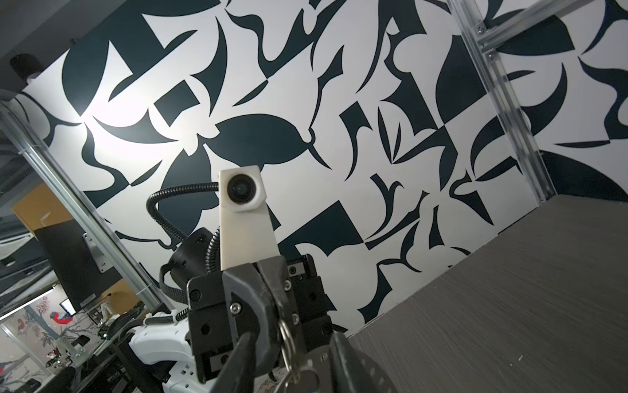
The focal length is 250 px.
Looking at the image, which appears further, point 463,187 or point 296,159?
point 463,187

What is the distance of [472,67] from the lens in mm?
670

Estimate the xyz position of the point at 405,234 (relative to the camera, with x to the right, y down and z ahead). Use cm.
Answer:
(25.3, 10.2, 71.0)

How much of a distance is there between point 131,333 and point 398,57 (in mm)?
794

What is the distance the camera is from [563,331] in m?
0.416

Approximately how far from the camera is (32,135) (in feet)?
1.804

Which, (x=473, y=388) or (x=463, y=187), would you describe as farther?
(x=463, y=187)

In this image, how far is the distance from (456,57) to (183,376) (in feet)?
2.902

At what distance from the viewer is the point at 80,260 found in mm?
600

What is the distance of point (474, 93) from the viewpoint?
68.0 cm

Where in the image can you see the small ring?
[286,339]

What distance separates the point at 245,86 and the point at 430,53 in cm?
47.0

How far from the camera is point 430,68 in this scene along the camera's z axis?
2.153 feet

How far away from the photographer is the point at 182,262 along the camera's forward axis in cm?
23.3

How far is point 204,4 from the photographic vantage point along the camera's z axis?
0.562 metres

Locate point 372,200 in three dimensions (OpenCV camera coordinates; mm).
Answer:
(155, 11, 683)

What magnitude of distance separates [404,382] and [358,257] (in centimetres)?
28.7

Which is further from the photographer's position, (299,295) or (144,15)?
(144,15)
